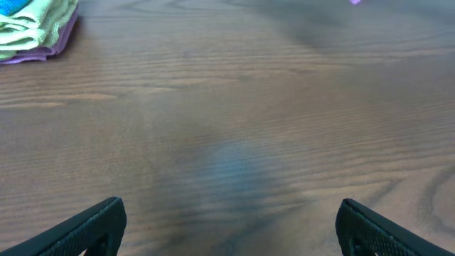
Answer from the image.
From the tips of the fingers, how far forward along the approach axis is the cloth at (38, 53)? About 0.25 meters.
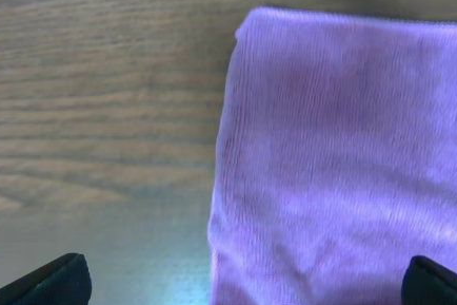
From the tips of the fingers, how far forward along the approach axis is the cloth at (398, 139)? About 0.11 meters.
